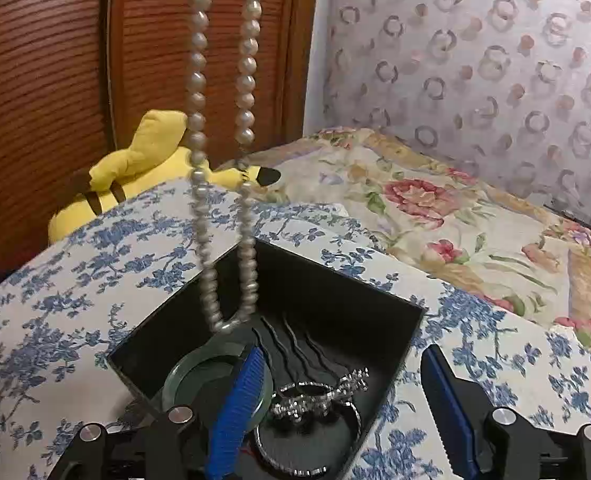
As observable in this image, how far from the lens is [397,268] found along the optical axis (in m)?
0.284

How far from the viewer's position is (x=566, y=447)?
0.047 metres

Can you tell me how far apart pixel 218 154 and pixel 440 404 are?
1153 mm

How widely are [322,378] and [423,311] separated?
79 mm

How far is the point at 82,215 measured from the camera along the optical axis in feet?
1.705

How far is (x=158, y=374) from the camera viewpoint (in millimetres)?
178

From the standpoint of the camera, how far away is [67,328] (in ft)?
0.730

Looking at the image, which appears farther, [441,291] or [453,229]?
[453,229]

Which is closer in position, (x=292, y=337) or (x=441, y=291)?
(x=292, y=337)

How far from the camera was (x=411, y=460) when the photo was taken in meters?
0.146

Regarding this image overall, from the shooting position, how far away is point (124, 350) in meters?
0.151

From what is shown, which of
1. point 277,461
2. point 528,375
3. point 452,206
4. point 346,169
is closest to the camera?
point 277,461

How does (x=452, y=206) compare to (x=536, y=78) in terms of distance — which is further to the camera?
(x=536, y=78)

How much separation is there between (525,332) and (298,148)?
3.609ft

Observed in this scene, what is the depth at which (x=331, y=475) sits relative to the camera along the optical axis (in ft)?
0.466

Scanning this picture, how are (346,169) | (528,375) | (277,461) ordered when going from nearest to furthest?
1. (277,461)
2. (528,375)
3. (346,169)

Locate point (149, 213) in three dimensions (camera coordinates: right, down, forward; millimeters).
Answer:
(-177, -34, 364)

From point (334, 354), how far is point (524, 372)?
0.487ft

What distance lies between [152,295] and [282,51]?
1187 millimetres

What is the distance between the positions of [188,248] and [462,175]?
120.9cm

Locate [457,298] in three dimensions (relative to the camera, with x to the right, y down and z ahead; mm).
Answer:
(137, 49, 251)

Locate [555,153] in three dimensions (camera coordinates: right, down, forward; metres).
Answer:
(1.445, -0.542, 1.370)

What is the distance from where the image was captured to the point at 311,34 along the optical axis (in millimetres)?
1837
